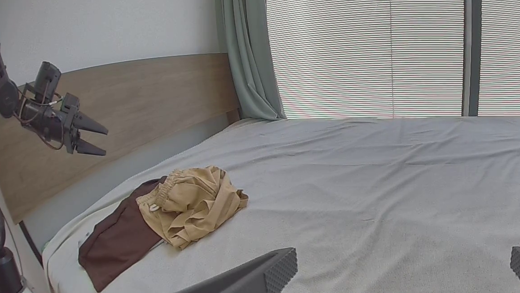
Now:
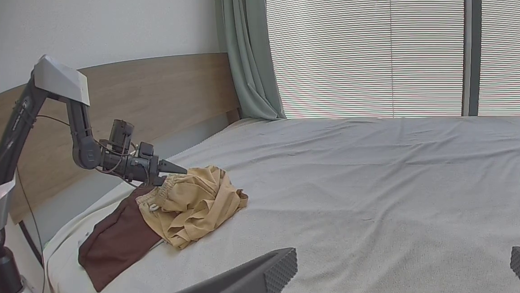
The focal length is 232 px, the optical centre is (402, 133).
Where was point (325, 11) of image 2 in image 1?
[325, 11]
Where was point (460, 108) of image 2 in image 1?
[460, 108]
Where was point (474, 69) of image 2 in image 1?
[474, 69]
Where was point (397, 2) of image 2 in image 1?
[397, 2]
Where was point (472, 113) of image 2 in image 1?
[472, 113]
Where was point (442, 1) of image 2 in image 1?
[442, 1]
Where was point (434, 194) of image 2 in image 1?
[434, 194]
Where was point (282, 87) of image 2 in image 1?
[285, 87]
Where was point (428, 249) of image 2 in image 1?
[428, 249]
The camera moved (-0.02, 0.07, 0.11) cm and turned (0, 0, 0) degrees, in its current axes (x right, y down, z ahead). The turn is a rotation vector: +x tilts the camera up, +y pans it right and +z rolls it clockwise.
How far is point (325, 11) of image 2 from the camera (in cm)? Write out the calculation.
In image 1: (325, 11)
Lens distortion: too large to triangulate
Depth ≈ 138.0 cm
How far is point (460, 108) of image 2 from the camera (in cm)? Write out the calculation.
In image 1: (460, 108)
Lens distortion: small
Without the rotation = (460, 108) rotated by (0, 0, 0) degrees = (460, 108)
Shift in x = 460 - 460 = 0 px, too small to triangulate
Depth ≈ 162.2 cm
